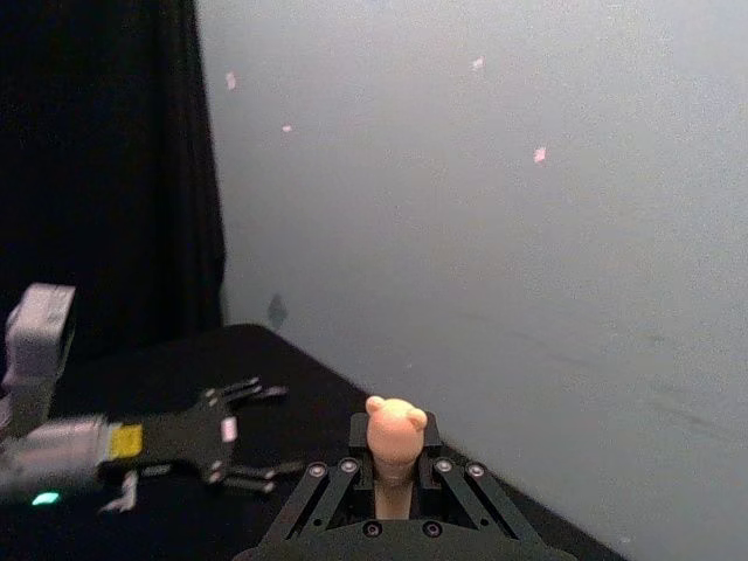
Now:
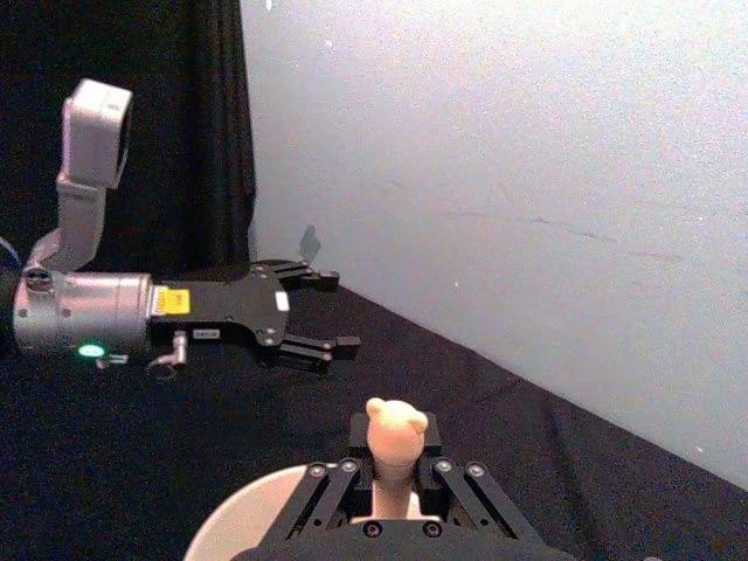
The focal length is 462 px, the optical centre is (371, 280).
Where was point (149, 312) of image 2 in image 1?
[100, 458]
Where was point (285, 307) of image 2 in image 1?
[231, 437]
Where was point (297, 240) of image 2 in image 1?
[266, 304]
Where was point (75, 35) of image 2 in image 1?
[44, 120]
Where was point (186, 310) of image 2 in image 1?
[137, 449]
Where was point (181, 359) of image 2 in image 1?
[131, 503]
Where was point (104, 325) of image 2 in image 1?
[57, 476]
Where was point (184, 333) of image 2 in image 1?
[135, 473]
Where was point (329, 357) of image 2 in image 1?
[270, 488]
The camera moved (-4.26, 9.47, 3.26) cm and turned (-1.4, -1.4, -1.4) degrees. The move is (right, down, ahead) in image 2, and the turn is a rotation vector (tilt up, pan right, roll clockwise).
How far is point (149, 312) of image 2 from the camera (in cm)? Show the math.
Match in image 1: (100, 458)
Lens distortion: small
Without the rotation = (100, 458) rotated by (1.4, 1.4, 1.4) degrees = (113, 436)
Shift in y = 436 - 312 = 124 px
Pixels from centre = 436 - 280 = 156 px
Depth = (focal length · move down - pixels from centre · move ahead) / shift = (462 · 9.47 - 156 · 3.26) / 124 = (4375.14 - 508.56) / 124 = 3866.58 / 124 = 31.2 cm
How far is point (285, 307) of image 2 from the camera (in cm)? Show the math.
Match in image 1: (231, 437)
Lens distortion: small
Without the rotation = (231, 437) rotated by (1.4, 1.4, 1.4) degrees = (241, 420)
Shift in y = 420 - 307 = 113 px
Pixels from centre = 420 - 280 = 140 px
Depth = (focal length · move down - pixels from centre · move ahead) / shift = (462 · 9.47 - 140 · 3.26) / 113 = (4375.14 - 456.4) / 113 = 3918.74 / 113 = 34.7 cm
